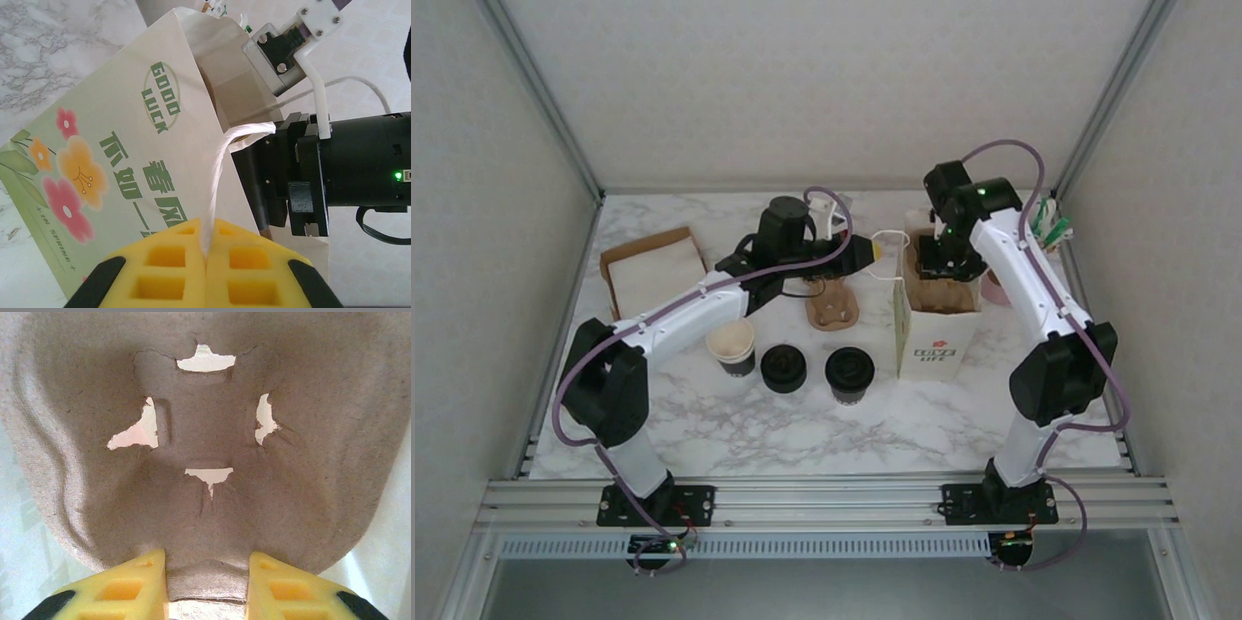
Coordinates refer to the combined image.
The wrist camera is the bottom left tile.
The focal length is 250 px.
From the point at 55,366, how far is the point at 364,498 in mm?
101

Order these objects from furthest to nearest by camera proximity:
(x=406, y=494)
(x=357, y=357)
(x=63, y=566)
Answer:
(x=63, y=566) → (x=406, y=494) → (x=357, y=357)

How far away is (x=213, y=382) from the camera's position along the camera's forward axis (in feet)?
0.34

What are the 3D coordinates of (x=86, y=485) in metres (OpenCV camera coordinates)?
(-0.037, 0.005, 0.079)

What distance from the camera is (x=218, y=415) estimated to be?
0.11 m

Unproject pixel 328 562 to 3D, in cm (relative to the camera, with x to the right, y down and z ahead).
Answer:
(4.4, 3.4, 8.9)

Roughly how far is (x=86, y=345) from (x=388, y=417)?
0.09 metres

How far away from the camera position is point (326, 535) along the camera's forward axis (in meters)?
0.09

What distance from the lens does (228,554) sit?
8.8 centimetres

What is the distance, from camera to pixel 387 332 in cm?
6.3

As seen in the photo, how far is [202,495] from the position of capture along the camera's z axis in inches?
4.26

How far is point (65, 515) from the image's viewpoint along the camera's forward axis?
8.1 centimetres

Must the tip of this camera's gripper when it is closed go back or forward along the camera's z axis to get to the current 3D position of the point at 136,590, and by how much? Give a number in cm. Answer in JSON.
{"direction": "back", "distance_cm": 2.3}

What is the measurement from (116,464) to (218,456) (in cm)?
4.5

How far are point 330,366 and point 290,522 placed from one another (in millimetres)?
55

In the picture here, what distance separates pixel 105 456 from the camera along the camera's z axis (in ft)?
0.28

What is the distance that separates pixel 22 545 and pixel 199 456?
319mm

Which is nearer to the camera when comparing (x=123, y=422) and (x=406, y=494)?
(x=123, y=422)

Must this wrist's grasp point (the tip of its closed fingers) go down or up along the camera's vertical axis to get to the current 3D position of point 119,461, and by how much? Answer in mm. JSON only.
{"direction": "up", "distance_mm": 39}

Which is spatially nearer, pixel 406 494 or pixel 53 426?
pixel 53 426

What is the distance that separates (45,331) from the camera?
6.5 cm

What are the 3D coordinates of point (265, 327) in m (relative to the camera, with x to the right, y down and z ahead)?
(0.018, -0.043, 0.077)

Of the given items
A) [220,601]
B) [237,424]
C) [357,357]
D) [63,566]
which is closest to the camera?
[357,357]

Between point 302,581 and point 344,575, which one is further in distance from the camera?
point 344,575

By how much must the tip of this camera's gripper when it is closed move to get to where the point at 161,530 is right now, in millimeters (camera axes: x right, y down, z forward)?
(-18, -12, 5)

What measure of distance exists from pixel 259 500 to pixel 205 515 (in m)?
0.02

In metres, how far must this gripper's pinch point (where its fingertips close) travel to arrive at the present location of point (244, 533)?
0.02
